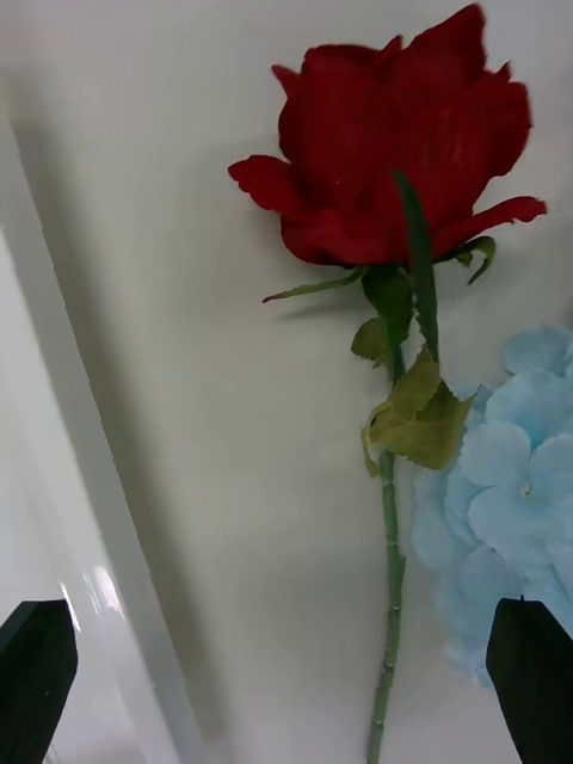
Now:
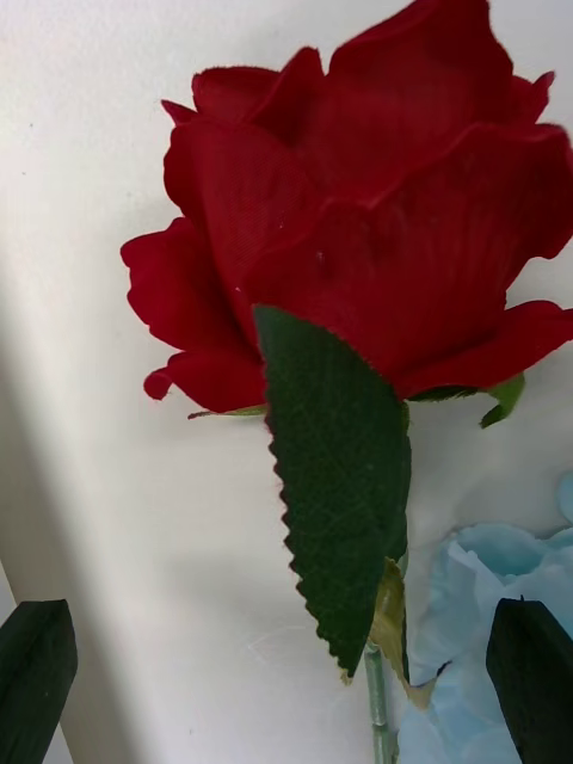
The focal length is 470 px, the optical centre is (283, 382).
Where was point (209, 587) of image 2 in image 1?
[260, 457]
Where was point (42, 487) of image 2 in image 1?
[117, 382]
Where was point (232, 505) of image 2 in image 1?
[281, 384]
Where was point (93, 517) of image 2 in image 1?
[162, 405]
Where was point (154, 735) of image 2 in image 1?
[207, 600]
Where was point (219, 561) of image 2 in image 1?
[269, 433]
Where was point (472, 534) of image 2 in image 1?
[455, 391]
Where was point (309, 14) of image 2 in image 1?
[344, 16]
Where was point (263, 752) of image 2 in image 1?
[300, 597]
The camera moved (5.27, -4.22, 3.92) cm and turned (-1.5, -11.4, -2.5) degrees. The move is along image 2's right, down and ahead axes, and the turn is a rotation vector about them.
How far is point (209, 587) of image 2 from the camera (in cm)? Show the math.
Same point in image 1: (260, 457)
Lens distortion: small
With the camera's turn undone = (260, 457) rotated by (1.5, 11.4, 2.5) degrees = (351, 446)
Shift in x = 351 - 209 = 142 px
Pixels from centre = 351 - 283 = 68 px
Depth = (focal length · move right - pixels from centre · move ahead) / shift = (470 · 5.27 - 68 · 3.92) / 142 = (2476.9 - 266.56) / 142 = 2210.34 / 142 = 15.6 cm
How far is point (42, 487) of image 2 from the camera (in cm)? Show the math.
Same point in image 1: (117, 382)
Lens distortion: small
With the camera's turn undone = (117, 382) rotated by (1.5, 11.4, 2.5) degrees = (217, 365)
Shift in x = 217 - 42 = 175 px
Pixels from centre = 217 - 283 = -66 px
Depth = (focal length · move right - pixels from centre · move ahead) / shift = (470 · 5.27 - (-66) · 3.92) / 175 = (2476.9 - (-258.72)) / 175 = 2735.62 / 175 = 15.6 cm
